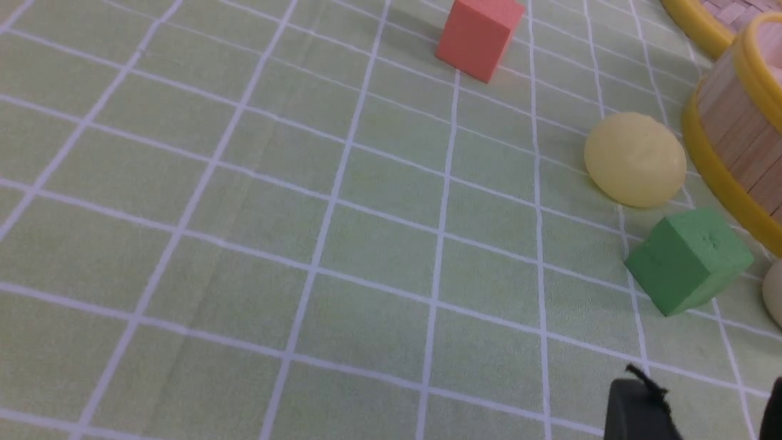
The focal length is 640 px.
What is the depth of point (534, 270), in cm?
28.6
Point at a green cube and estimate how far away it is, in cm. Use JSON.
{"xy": [693, 256], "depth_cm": 28.1}
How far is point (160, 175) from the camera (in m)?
0.242
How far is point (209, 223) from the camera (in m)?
0.236
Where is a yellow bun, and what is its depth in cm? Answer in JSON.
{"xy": [632, 151], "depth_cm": 32.8}
